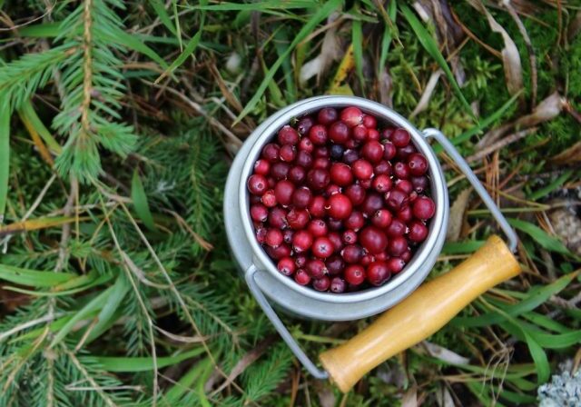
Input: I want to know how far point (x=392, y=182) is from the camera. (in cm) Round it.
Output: About 43cm
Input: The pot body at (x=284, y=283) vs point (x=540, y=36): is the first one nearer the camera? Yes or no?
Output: Yes
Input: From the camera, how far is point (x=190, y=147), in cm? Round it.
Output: About 50cm
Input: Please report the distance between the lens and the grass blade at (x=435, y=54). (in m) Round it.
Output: About 0.48m
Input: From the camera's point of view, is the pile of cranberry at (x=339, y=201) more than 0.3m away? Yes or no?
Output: Yes
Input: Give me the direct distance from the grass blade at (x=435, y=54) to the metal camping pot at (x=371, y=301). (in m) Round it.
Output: About 0.13m
